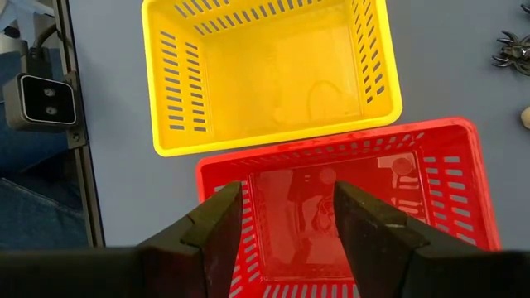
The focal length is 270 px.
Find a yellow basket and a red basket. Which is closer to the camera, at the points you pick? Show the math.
Yellow basket: pixel (271, 70), depth ≈ 21.6 cm
Red basket: pixel (412, 162), depth ≈ 18.3 cm
Comparison: 18.3 < 21.6
Answer: red basket
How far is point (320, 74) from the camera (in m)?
0.204
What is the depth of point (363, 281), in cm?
8.3
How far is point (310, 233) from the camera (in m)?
0.204
